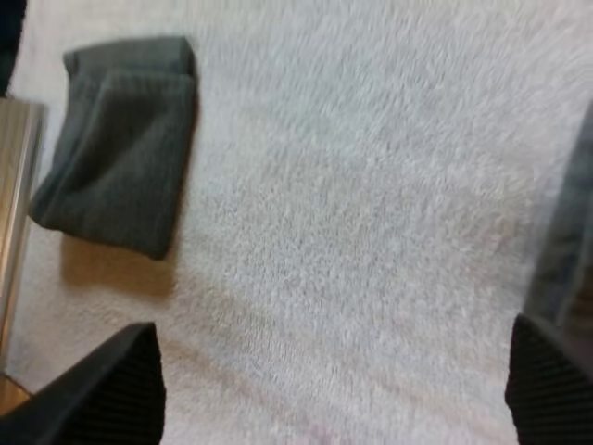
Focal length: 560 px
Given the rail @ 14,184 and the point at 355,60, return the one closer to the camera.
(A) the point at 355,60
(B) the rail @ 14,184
(A) the point at 355,60
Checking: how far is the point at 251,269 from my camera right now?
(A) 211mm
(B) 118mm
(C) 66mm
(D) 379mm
(D) 379mm
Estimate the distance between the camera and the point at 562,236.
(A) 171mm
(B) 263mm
(B) 263mm
